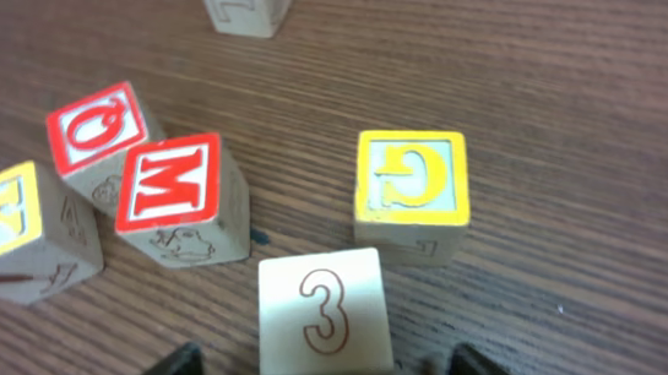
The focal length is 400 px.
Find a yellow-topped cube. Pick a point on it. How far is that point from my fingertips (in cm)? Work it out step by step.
Where the fingertips would meet: at (323, 364), depth ≈ 9.5 cm
Yellow-topped cube: at (413, 210), depth ≈ 10.2 cm
Forward = object depth - fingertip depth = 10.2 - 9.5 = 0.7 cm
Right of the fingertips ≈ 2.3 cm
Down from the fingertips ≈ -3.7 cm
Total distance = √(forward² + right² + down²) = √(0.7² + 2.3² + (-3.7)²) = 4.4 cm
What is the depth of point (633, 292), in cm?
11.7
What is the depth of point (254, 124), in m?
0.161
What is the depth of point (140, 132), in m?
0.124
